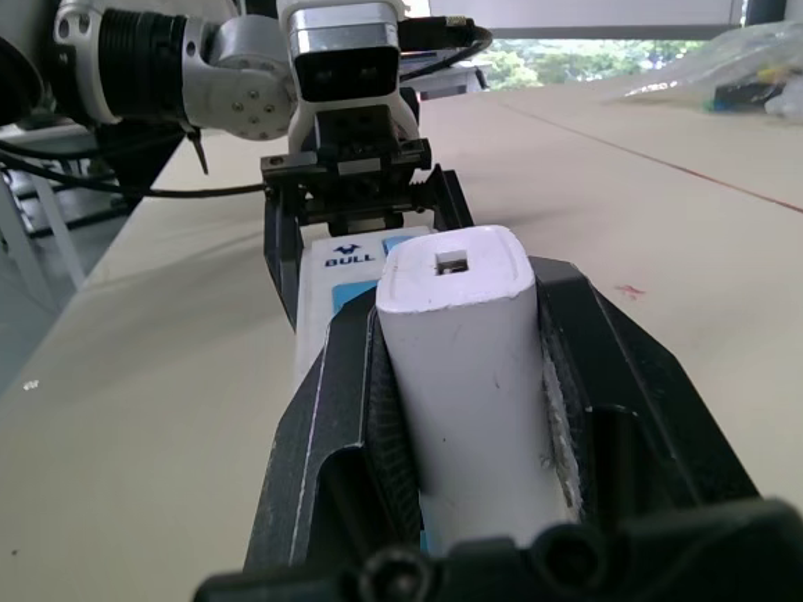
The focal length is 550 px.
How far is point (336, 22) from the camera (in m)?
0.195
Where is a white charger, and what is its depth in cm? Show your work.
Pixel: (468, 379)
Edges: (401, 399), (543, 377)
Span in pixels = √((543 - 401)² + (399 - 377)²) = 144 px
Actual span ≈ 2.0 cm
Distance = focal length × actual span / span in pixels = 550 × 2.0 / 144 = 7.6 cm
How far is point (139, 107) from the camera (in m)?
0.283
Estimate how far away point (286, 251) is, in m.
0.202
